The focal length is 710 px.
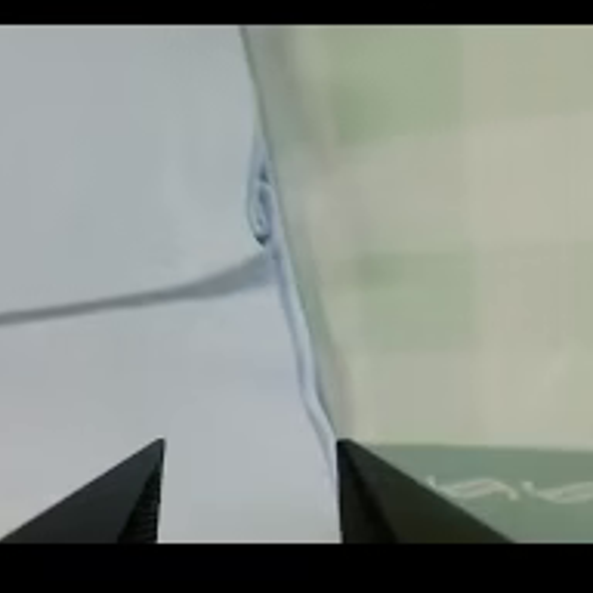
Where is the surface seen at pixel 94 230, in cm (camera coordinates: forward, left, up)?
(29.4, 8.5, 2.8)

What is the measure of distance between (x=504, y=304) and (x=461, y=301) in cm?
1.4

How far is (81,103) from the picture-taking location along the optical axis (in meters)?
0.268

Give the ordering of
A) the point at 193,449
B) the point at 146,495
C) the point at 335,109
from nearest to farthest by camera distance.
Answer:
1. the point at 146,495
2. the point at 335,109
3. the point at 193,449

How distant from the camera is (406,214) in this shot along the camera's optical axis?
0.248 meters

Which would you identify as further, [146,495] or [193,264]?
[193,264]

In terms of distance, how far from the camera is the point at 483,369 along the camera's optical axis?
10.31 inches

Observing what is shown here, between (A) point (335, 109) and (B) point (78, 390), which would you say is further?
(B) point (78, 390)

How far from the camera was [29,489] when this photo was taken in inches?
15.30

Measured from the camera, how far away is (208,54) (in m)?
0.244

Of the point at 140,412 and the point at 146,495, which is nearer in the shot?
the point at 146,495

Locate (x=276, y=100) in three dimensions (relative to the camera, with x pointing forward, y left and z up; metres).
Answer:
(0.244, 0.007, 0.067)

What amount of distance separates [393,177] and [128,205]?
0.354 feet

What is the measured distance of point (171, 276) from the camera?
290 millimetres

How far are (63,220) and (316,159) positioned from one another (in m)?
0.118

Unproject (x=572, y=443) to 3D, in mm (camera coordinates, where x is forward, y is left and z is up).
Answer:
(264, -100, -54)

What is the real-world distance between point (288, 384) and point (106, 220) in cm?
10.1

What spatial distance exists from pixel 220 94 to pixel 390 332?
0.106 meters

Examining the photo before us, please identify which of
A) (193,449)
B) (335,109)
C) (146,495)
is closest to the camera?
(146,495)

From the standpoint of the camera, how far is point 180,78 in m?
0.251

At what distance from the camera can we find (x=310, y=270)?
0.269 m

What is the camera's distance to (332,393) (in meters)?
0.288

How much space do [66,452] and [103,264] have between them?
0.121m
